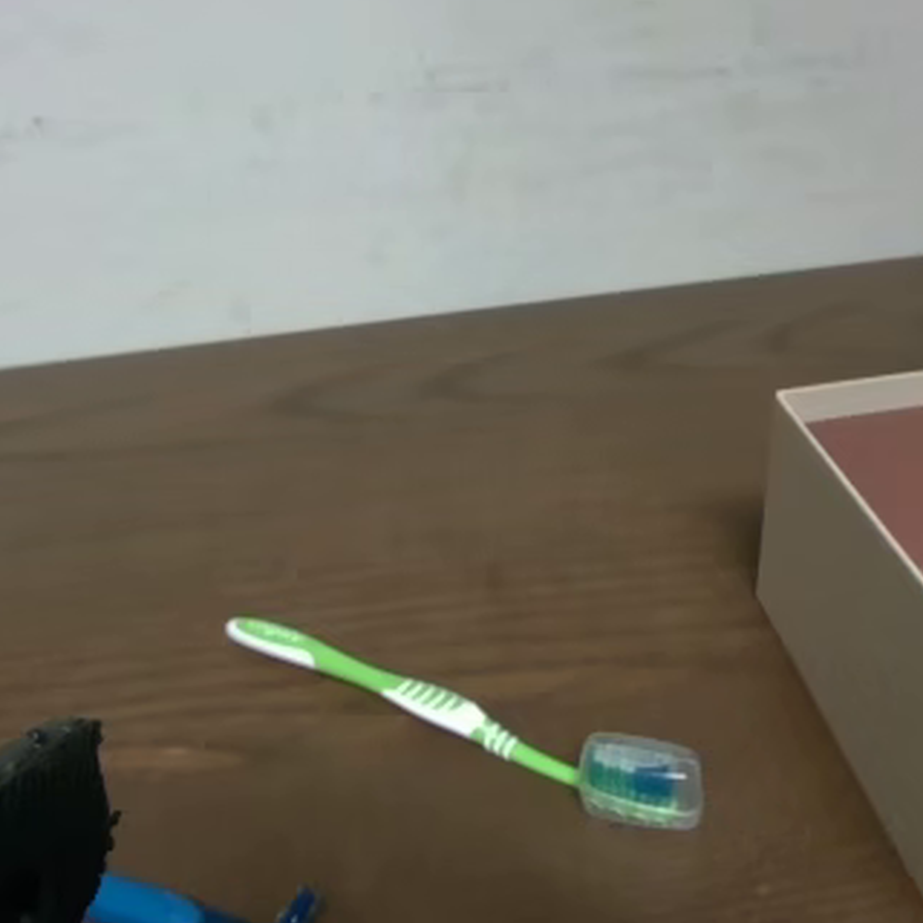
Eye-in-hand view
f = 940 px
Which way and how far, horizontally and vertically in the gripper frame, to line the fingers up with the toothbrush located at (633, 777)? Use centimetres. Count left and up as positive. [-3, -14]
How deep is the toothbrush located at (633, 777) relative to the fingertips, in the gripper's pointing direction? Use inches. 5
